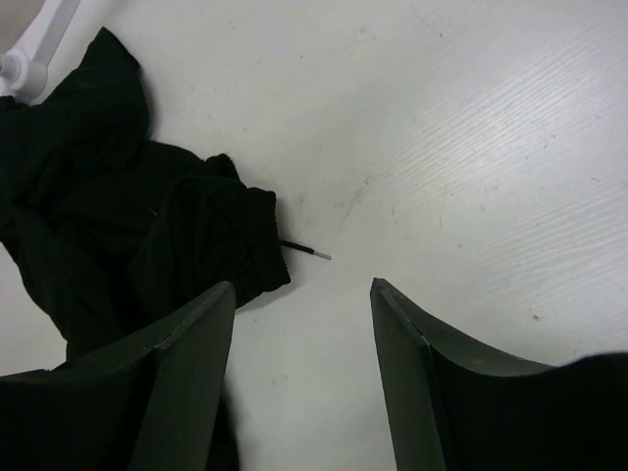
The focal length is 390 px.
The black fabric near (121, 226) is located 32.4 cm from the end effector's fingertips.
Distance from the fingertips to the drawstring: 20.4 cm.
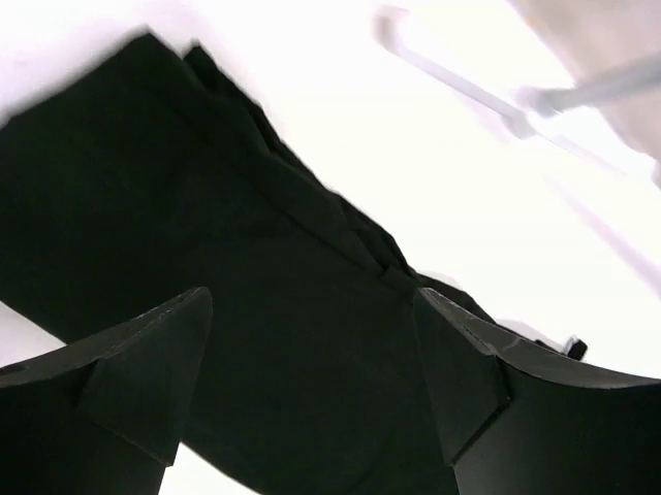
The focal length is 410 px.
The black cloth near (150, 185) is located 19.0 cm from the end effector's fingertips.
